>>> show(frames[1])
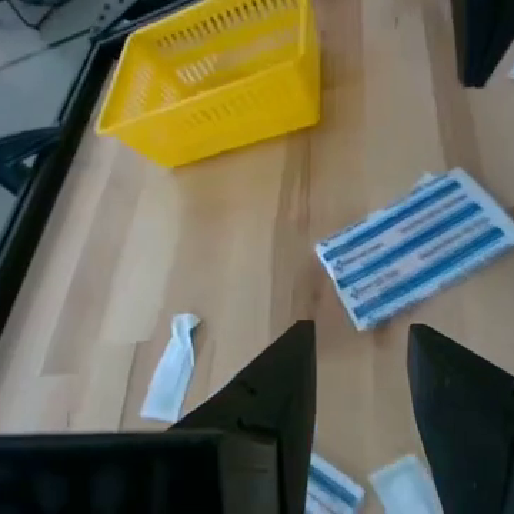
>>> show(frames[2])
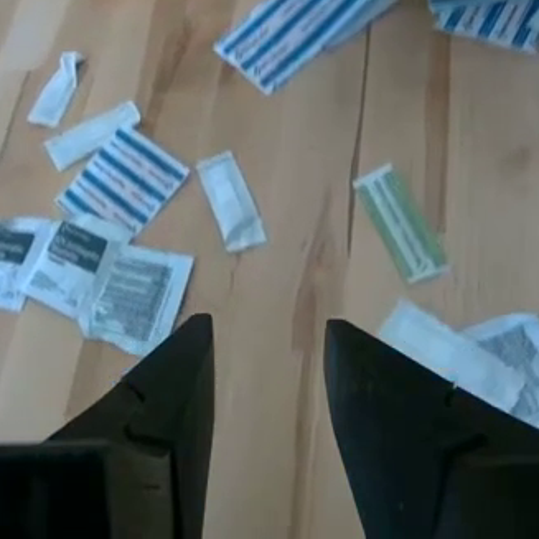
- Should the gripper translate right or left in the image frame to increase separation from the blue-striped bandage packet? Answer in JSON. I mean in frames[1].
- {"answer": "left"}
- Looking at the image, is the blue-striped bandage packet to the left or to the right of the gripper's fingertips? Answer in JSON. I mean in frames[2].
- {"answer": "left"}
